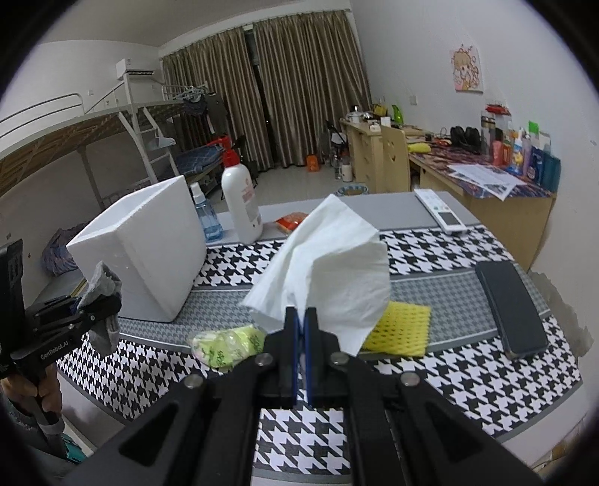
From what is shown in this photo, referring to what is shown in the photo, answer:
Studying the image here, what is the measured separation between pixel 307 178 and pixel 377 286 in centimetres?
305.0

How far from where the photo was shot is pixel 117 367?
221mm

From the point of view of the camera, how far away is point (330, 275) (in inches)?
5.41

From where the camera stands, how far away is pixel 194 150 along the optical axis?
3.16 m

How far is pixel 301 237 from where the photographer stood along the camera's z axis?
0.15m

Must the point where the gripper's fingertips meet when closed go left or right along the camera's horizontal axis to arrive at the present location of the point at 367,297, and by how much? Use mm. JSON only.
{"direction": "right", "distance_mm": 42}

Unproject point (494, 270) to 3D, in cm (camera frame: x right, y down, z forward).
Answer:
(27.9, 2.2, 24.2)

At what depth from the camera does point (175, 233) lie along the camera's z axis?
30.7 cm

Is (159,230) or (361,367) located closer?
(361,367)

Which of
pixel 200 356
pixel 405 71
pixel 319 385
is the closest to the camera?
pixel 319 385

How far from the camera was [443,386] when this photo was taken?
0.530 feet

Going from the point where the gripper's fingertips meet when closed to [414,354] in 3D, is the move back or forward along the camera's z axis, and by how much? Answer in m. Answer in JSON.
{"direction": "forward", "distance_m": 0.063}

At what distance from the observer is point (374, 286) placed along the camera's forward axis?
144mm

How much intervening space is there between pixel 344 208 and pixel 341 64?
3.81 meters

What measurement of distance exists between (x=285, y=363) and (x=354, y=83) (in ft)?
12.73

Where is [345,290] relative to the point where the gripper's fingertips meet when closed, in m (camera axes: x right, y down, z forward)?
(0.027, -0.015, 0.010)

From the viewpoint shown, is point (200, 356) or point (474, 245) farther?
point (474, 245)

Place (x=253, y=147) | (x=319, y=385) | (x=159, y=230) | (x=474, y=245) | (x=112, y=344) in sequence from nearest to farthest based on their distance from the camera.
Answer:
1. (x=319, y=385)
2. (x=112, y=344)
3. (x=159, y=230)
4. (x=474, y=245)
5. (x=253, y=147)

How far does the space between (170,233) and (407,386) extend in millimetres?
332

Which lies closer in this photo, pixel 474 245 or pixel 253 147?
pixel 474 245

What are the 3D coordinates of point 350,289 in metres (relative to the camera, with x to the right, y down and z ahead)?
(0.032, 0.022, 0.141)

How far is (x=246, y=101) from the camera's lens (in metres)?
3.00

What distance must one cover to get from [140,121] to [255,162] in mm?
1916

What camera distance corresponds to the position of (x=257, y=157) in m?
3.55

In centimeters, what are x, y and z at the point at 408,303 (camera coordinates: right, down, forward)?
(13.1, 5.8, 25.5)

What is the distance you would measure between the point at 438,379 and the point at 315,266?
0.567 feet

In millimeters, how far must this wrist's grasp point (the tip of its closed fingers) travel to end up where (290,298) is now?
14
